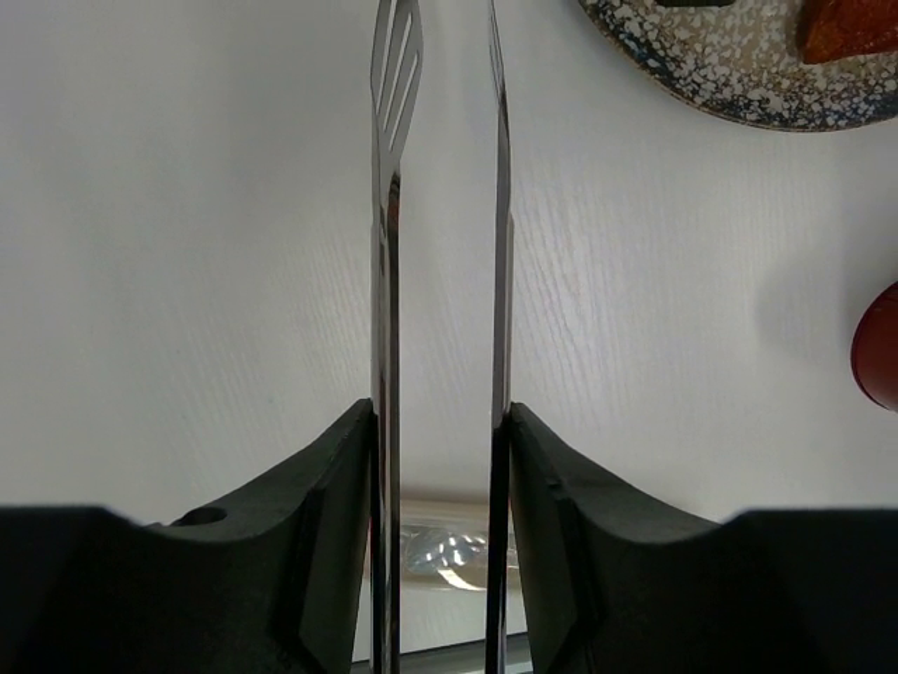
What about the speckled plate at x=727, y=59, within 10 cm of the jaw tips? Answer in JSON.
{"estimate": false}
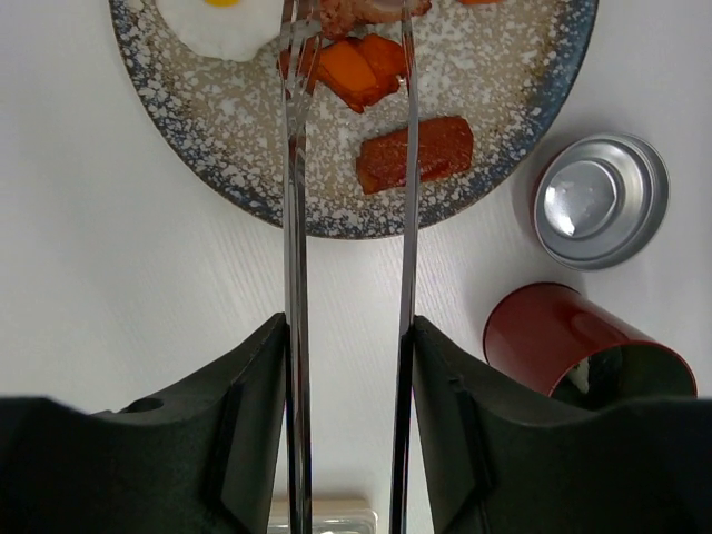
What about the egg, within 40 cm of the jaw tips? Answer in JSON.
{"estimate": true}
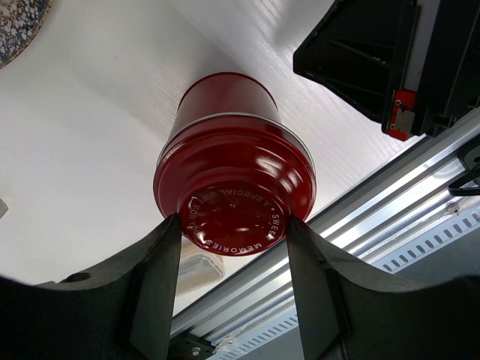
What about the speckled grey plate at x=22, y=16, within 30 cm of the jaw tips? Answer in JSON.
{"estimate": true}
